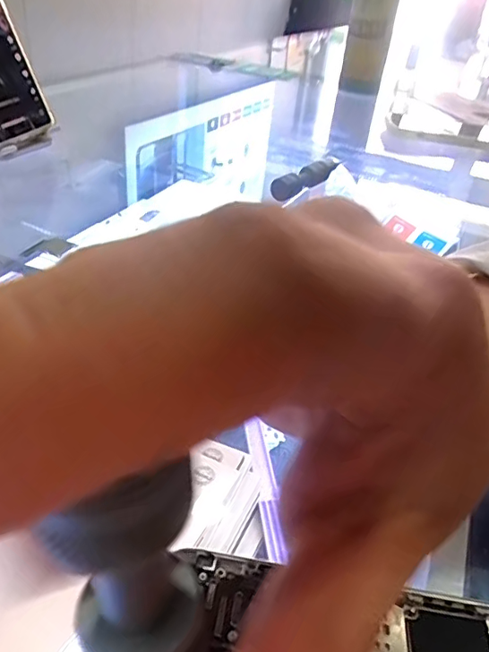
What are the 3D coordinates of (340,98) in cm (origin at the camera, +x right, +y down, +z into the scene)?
(14.6, -34.3, 76.8)

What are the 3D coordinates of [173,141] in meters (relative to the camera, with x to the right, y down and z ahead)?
(-0.339, -0.881, 2.419)

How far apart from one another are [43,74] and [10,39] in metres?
2.065

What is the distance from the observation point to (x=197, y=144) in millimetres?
2613

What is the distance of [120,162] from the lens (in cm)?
221.8

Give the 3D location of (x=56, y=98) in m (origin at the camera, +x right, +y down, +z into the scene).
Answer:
(-0.760, -0.920, 2.058)

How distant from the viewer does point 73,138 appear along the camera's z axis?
214.3 centimetres

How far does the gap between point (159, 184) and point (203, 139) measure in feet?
1.467

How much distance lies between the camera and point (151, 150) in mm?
2375

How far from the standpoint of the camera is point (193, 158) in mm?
2561

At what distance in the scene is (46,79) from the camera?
216.9cm

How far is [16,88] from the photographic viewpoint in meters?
0.394

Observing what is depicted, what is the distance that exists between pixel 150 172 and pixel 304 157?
1244 millimetres

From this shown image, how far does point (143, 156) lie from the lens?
2.383 m

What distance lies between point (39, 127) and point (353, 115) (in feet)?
1.698

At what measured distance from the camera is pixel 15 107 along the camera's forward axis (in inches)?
15.50

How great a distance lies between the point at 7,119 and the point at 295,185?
225 mm
